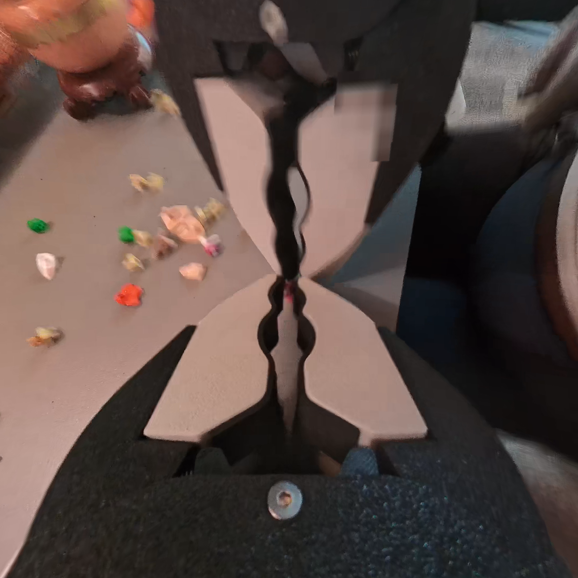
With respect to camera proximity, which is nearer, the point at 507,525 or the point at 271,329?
the point at 507,525

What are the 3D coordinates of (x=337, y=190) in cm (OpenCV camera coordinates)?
(1.7, -3.4, 10.2)

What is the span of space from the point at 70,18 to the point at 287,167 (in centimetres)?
18.5

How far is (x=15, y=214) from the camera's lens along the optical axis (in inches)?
8.52

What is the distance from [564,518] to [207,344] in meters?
0.18

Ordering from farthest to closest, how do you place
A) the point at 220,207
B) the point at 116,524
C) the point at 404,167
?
the point at 220,207, the point at 404,167, the point at 116,524

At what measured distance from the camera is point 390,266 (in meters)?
0.16

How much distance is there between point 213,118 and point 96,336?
0.14 m

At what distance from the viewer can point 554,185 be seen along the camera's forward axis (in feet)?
0.63

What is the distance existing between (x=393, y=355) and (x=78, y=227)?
8.71 inches

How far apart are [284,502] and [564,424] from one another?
23.1 centimetres

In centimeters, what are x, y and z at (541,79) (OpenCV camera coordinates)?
(75.9, -62.7, 90.8)

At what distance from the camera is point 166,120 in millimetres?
229

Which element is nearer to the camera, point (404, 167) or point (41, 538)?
point (41, 538)

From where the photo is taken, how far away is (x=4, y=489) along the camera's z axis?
142mm

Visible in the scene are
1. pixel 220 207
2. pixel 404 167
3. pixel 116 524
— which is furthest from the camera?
pixel 220 207

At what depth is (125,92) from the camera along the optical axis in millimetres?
225

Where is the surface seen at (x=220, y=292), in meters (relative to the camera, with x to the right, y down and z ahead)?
(-0.039, 0.002, 0.167)

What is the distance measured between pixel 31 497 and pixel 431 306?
302 mm

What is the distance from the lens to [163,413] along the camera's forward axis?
0.07 metres

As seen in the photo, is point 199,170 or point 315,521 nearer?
point 315,521

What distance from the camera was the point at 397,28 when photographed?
0.07 meters

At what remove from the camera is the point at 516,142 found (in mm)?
282
